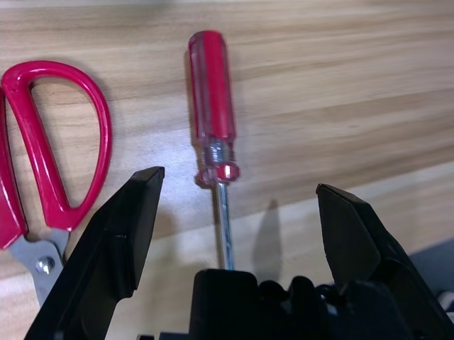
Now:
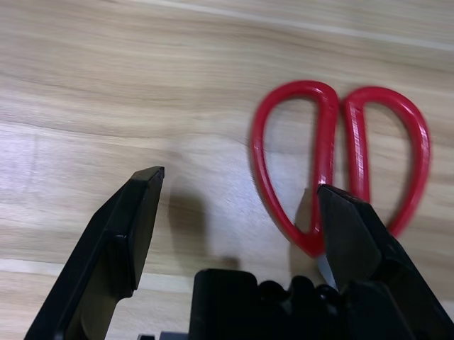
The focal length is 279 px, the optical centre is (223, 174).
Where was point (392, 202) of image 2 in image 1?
[91, 164]
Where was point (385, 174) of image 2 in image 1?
[79, 141]
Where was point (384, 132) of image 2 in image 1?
[70, 101]
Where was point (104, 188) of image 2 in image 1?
out of view
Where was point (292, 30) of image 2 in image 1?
out of view
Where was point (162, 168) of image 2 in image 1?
on the gripper
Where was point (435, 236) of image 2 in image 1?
hidden
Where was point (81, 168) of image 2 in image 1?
out of view
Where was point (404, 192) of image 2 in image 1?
[101, 152]
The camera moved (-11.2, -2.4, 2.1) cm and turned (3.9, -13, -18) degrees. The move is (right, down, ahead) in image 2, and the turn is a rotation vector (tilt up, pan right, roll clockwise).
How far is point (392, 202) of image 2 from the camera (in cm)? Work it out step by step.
Match in image 1: (91, 164)
Lens distortion: small
Corrected for the turn = (91, 164) rotated by (-3.9, 13, 18) degrees = (167, 155)
Shift in x = 167 - 392 = -225 px
Pixels from centre = 167 - 223 = -56 px
Depth = (focal length * move right - pixels from centre * move ahead) / shift = (279 * (-11.2) - (-56) * 2.1) / (-225) = (-3124.8 - (-117.6)) / (-225) = -3007.2 / (-225) = 13.4 cm
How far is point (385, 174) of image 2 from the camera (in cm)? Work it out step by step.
Match in image 1: (79, 141)
Lens distortion: small
Corrected for the turn = (79, 141) rotated by (-3.9, 13, 18) degrees = (164, 132)
Shift in x = 164 - 385 = -221 px
Pixels from centre = 164 - 223 = -59 px
Depth = (focal length * move right - pixels from centre * move ahead) / shift = (279 * (-11.2) - (-59) * 2.1) / (-221) = (-3124.8 - (-123.9)) / (-221) = -3000.9 / (-221) = 13.6 cm
